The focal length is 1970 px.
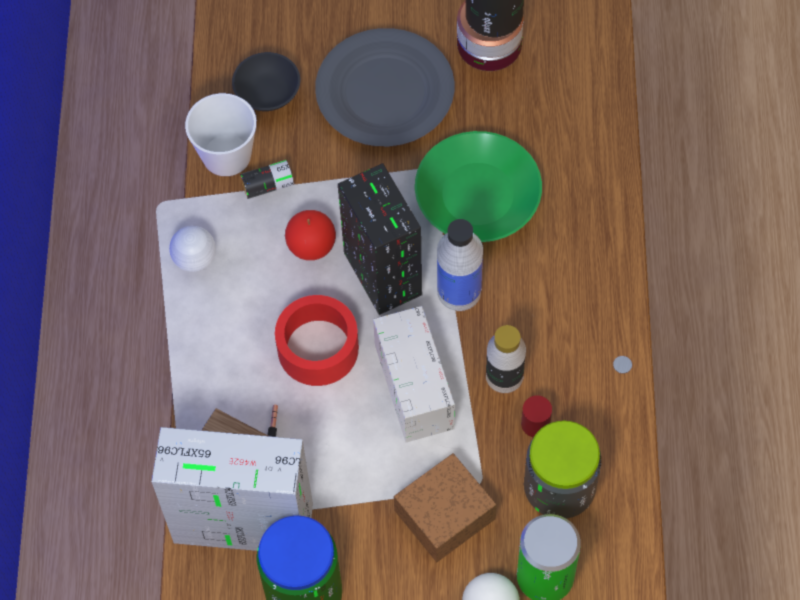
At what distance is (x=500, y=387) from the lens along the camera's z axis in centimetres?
235.9

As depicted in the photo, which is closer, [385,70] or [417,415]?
[417,415]

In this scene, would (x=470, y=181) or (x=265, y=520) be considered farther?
(x=470, y=181)

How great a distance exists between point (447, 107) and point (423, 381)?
1.369 ft

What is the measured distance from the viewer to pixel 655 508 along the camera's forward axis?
2.303 metres

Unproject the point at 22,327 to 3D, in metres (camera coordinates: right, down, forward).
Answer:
(-0.590, 0.043, 3.085)

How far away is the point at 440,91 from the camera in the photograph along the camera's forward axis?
254.8 centimetres

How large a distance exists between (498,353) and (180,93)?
4.276 ft

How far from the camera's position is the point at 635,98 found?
2.552 metres

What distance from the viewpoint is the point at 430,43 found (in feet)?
8.456

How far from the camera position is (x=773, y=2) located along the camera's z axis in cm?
348.6

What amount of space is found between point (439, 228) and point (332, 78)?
26.8 cm

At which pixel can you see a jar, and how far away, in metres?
[299, 561], 2.125 metres

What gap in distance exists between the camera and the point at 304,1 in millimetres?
2629

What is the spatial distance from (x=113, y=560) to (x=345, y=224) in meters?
0.924

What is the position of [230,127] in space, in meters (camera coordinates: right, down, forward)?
(-0.217, -0.220, 2.522)

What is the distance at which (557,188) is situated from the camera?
249.5cm

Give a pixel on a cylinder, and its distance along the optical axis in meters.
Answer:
(535, 414), 2.308 meters

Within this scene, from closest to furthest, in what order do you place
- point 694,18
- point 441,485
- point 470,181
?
point 441,485 < point 470,181 < point 694,18
